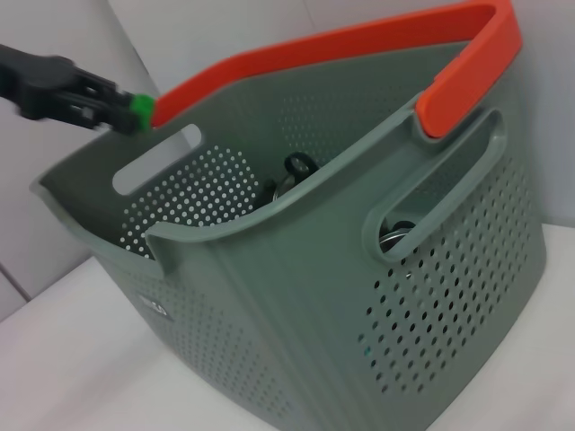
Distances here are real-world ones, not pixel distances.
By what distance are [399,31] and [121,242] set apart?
320mm

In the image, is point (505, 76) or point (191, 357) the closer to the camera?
point (505, 76)

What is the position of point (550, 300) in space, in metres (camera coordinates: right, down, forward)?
(0.177, 0.056, 0.378)

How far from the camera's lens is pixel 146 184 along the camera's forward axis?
545 millimetres

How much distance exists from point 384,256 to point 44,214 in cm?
64.4

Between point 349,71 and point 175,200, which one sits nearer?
point 349,71

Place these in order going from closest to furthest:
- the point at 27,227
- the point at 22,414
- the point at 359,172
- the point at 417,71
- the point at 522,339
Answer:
the point at 359,172, the point at 522,339, the point at 417,71, the point at 22,414, the point at 27,227

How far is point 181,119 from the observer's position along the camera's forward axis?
55.9 cm

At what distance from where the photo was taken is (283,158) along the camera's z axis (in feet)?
1.901

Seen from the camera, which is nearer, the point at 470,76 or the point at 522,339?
the point at 470,76

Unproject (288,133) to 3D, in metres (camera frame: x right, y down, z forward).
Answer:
(-0.004, -0.089, 0.566)

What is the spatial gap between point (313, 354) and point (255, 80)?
36.7 cm

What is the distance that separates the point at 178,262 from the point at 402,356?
0.425 feet

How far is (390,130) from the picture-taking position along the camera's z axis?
0.802 feet

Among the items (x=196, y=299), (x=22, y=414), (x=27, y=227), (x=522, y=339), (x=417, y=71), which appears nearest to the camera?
(x=196, y=299)

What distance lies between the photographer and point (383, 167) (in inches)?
9.87

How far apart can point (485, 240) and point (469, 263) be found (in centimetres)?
1.9

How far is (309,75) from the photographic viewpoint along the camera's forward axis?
507 millimetres

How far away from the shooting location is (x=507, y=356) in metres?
0.356

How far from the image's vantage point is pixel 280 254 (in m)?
0.235

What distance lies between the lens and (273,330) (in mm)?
262

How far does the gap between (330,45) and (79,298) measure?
1.519ft

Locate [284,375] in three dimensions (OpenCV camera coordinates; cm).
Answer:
(-0.4, 8.2, 28.6)
